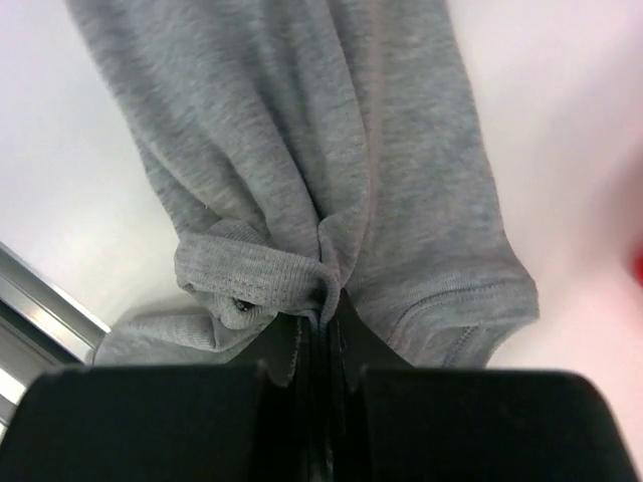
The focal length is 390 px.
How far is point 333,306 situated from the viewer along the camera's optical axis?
11.9cm

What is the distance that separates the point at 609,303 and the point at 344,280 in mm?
115

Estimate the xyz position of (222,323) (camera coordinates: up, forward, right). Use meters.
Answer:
(-0.027, 0.134, -0.035)

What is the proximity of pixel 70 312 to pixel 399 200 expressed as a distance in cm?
13.3

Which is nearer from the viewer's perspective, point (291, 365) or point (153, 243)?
point (291, 365)

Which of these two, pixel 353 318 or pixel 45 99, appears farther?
pixel 45 99

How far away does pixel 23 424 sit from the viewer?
0.031 m

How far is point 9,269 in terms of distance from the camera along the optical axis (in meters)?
0.147

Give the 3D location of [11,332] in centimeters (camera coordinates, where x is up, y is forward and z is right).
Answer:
(-3.4, 15.2, -12.3)

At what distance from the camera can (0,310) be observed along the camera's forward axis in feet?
0.494

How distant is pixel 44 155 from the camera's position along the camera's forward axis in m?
0.143

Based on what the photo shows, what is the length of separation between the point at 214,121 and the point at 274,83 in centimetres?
2.4

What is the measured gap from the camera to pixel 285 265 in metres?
0.124

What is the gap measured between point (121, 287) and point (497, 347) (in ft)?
0.476

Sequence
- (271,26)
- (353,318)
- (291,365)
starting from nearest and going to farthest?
1. (291,365)
2. (353,318)
3. (271,26)

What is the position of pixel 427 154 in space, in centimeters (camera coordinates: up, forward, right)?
(3.3, 14.0, 3.6)

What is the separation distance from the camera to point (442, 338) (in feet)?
0.470

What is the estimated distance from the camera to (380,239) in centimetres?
14.0

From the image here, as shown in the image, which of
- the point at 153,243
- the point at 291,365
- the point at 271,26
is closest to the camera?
the point at 291,365

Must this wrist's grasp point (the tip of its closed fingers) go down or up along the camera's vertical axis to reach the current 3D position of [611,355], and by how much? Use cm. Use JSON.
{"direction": "down", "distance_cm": 2.7}

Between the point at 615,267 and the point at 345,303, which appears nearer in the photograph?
the point at 345,303

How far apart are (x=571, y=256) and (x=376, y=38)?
11.4cm

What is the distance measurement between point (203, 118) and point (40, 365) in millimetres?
117

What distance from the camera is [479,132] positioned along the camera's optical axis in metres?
0.141

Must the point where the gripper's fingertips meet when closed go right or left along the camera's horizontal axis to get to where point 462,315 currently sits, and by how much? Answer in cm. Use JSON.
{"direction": "right", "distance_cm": 5.1}

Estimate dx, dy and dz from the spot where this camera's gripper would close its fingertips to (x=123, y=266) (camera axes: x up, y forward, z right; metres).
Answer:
(0.011, 0.001, -0.076)

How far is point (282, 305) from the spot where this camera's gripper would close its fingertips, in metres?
0.031
